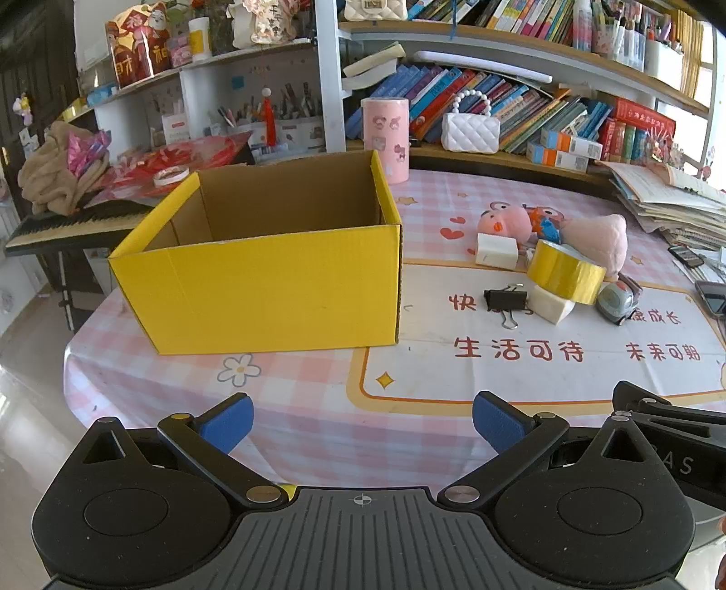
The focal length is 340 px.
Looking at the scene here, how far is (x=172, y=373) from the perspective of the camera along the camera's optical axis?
27.9 centimetres

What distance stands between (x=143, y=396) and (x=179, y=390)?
2.98 inches

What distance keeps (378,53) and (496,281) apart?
0.568 metres

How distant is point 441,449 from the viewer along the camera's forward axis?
0.790 feet

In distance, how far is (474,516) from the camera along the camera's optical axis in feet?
0.171

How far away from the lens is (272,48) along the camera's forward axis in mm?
571

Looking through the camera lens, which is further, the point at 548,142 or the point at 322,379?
the point at 548,142

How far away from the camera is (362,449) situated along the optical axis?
26.0cm

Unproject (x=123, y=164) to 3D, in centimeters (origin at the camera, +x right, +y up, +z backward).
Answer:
(-67.5, 41.9, -70.4)

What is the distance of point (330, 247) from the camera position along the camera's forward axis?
0.751 feet

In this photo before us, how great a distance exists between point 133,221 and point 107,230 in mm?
75

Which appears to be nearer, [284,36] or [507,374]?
[507,374]

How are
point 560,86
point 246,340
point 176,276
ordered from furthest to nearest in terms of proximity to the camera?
1. point 560,86
2. point 246,340
3. point 176,276

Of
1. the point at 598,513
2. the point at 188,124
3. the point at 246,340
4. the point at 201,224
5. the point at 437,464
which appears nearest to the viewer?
the point at 598,513

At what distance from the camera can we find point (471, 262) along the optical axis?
396 mm

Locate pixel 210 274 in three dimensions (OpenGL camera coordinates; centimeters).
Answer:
(-11.6, 2.9, -23.5)

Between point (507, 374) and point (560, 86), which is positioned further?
point (560, 86)

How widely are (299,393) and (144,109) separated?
1.257 meters

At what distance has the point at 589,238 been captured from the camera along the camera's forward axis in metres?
0.356

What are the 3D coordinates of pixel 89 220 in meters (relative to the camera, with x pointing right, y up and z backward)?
(-0.654, 0.220, -0.585)

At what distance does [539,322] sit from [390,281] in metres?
0.175

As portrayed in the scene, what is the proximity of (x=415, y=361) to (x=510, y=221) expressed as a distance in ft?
0.795

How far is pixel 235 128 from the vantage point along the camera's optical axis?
797 mm
